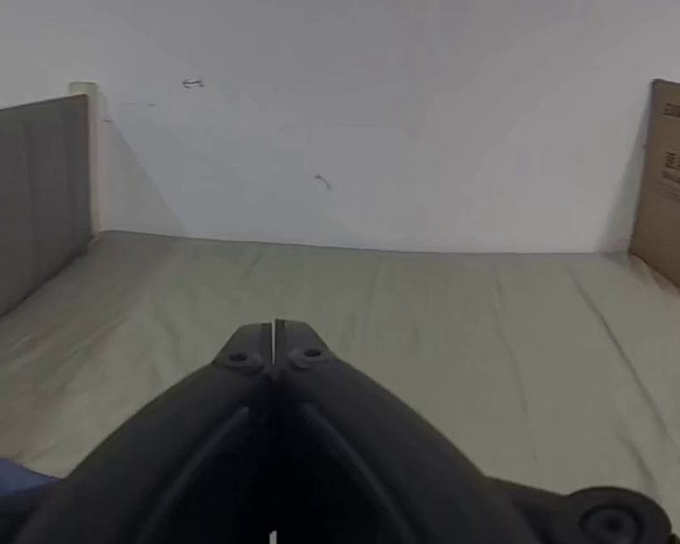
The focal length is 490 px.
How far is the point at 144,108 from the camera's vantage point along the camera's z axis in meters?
1.088

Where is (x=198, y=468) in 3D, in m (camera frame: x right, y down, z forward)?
(-0.021, 0.033, 0.075)

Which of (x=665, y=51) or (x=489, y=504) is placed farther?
(x=665, y=51)

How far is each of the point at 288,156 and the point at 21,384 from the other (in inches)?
31.12

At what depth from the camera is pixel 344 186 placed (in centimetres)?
119.9

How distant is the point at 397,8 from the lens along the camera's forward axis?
1031 millimetres

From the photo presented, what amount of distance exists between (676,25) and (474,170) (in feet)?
2.477

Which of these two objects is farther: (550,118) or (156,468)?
(550,118)

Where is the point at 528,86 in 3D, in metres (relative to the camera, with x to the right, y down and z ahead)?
(0.487, -0.434, 1.128)

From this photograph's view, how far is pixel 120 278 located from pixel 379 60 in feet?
2.496

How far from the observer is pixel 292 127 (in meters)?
1.133

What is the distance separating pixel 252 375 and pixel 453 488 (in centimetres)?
4.5

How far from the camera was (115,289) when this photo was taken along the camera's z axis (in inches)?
35.95

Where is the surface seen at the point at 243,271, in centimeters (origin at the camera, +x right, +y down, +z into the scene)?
(-20.8, 0.2, 106.8)

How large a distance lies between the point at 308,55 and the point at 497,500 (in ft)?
3.719

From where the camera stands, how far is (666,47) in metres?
1.109

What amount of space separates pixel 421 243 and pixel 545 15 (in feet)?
2.169

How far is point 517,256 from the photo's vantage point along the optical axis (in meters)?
1.277

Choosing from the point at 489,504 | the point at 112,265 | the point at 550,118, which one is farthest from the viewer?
the point at 550,118

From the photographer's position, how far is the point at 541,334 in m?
0.903

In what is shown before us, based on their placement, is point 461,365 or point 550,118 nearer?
point 461,365

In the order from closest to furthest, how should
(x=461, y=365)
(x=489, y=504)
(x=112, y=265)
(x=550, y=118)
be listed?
(x=489, y=504), (x=461, y=365), (x=112, y=265), (x=550, y=118)

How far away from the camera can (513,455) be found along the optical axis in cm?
61.5
